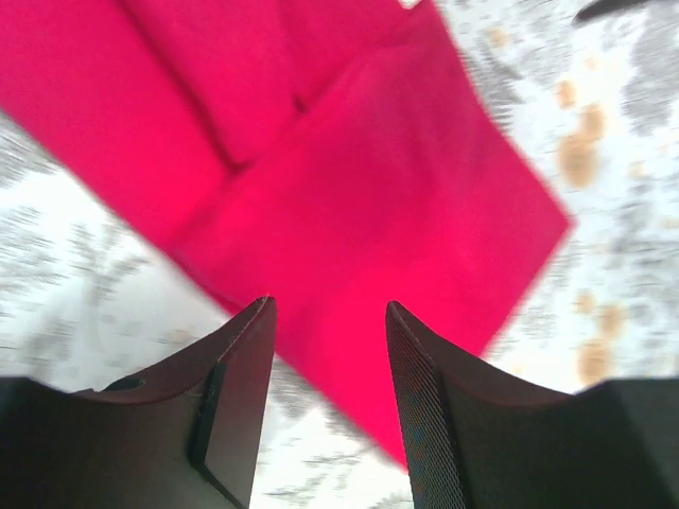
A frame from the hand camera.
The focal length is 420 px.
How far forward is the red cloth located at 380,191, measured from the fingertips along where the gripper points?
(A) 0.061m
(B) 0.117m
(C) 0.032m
B
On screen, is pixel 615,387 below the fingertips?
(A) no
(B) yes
B
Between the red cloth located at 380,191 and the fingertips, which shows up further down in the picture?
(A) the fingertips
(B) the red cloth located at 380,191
A
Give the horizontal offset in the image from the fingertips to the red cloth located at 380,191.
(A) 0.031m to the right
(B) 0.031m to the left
A
